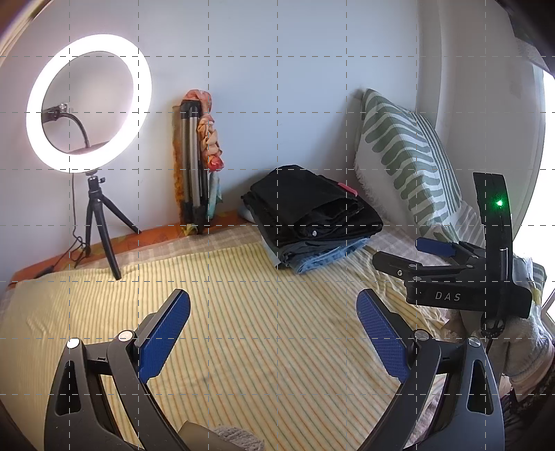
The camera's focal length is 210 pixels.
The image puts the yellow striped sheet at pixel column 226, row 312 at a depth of 30.2cm.
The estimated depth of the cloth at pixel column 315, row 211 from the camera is 35.7cm.
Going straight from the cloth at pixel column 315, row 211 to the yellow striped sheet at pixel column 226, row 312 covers 21.7cm.
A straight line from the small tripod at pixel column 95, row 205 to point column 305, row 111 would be 53.8cm long.
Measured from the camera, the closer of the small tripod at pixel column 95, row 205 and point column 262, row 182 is the small tripod at pixel column 95, row 205.
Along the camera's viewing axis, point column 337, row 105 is 54.7cm out.
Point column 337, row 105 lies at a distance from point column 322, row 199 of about 39.1cm.
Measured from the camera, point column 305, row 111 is 50.6cm away.
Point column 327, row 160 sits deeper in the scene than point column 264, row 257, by 23.6cm.
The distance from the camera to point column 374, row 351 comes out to 25.1cm.
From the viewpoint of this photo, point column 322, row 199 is 36.5cm away.
